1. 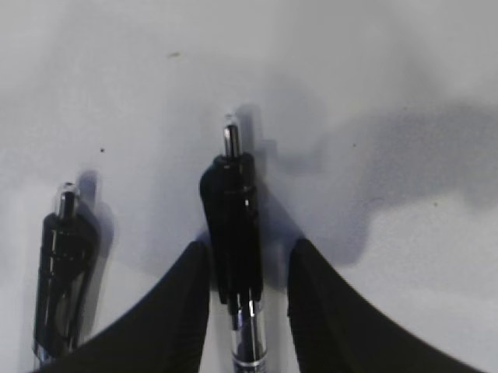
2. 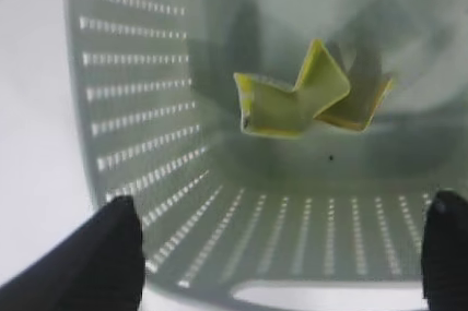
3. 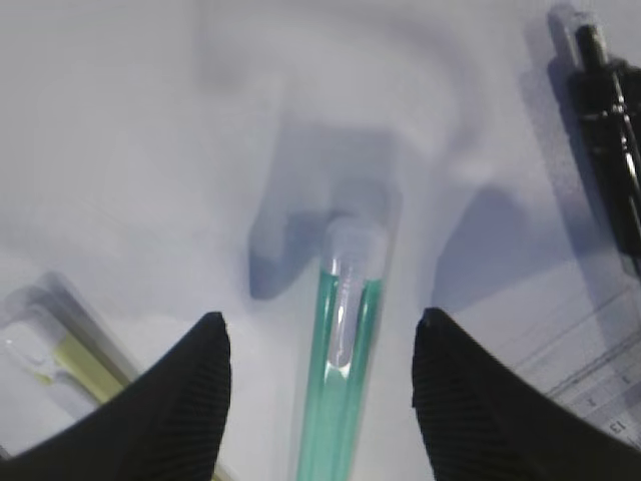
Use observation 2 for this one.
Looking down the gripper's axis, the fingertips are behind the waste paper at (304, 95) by 8.7 cm.
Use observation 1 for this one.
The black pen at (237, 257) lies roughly 1.2 cm from the fingertips.
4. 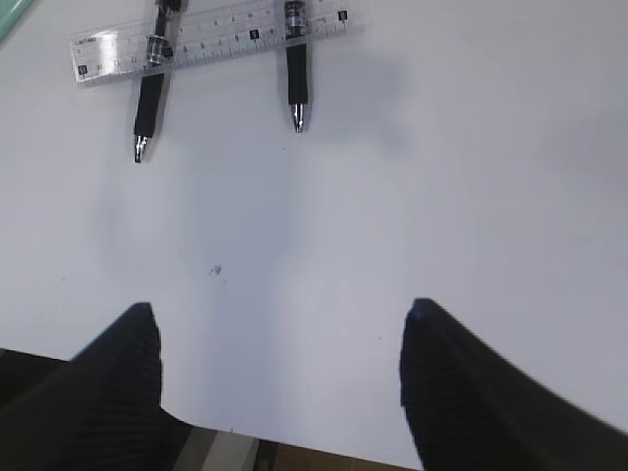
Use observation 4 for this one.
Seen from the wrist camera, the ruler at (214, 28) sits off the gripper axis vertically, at 3.9 cm up.
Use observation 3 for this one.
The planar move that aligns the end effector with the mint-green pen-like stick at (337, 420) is 0.5 cm to the right and 3.5 cm down.
